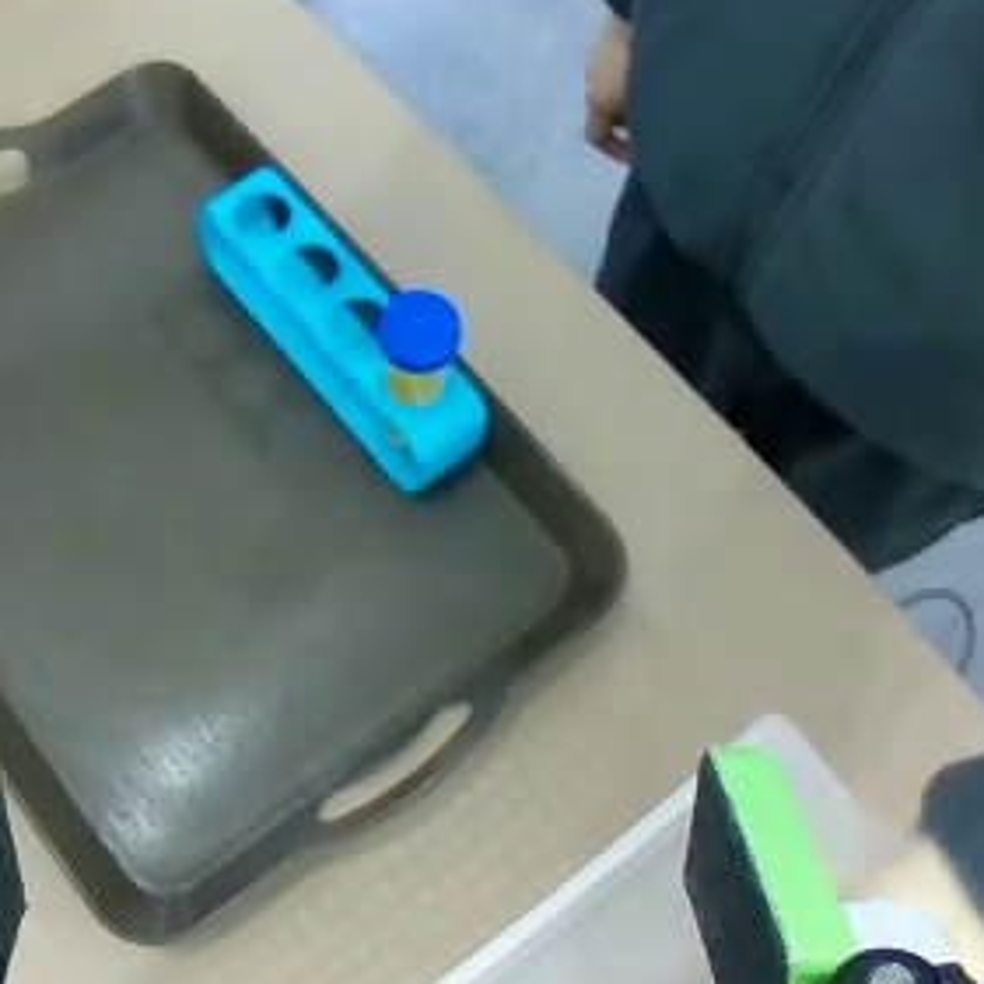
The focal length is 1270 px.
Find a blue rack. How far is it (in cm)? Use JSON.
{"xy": [306, 285], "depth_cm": 61.2}
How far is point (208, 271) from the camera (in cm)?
65.6
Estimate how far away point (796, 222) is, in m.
0.576
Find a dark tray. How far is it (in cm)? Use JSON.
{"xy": [180, 607], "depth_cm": 58.4}
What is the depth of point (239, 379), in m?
0.630
